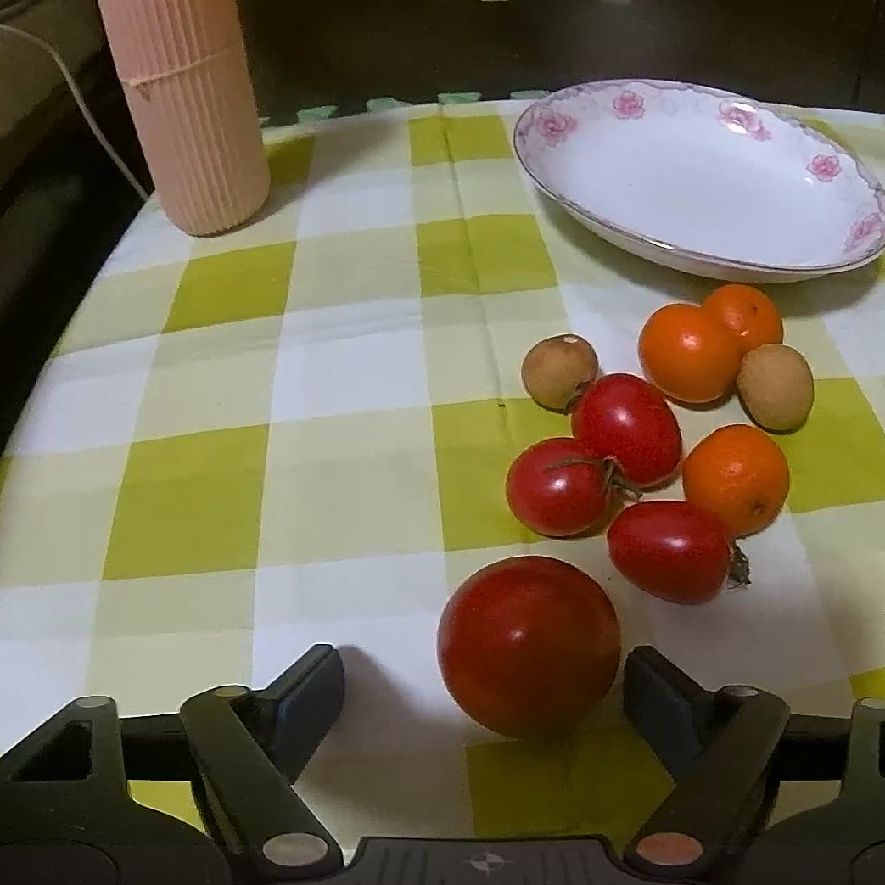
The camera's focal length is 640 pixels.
Should a rope on the red fruit at column 622, row 418 be pulled leftwards to centre it in the frame?
yes
Which would a tape measure from the camera show a smaller reading for, the small brown fruit at column 561, row 369 or the large round red tomato at column 528, row 637?
the large round red tomato
If the wrist camera rolled 180 degrees about its lens axis, on which side of the pink ribbed cylinder at column 198, row 182 would the large round red tomato at column 528, row 637 appear, left or right?
left
Suppose a leash fixed at the camera lets a toy go as far as the large round red tomato at column 528, row 637 at most. Could the toy get to the small brown fruit at column 561, row 369?
no
Scanning the photo from its right edge to its left, does the centre come before or after the plate at column 692, row 177?
after
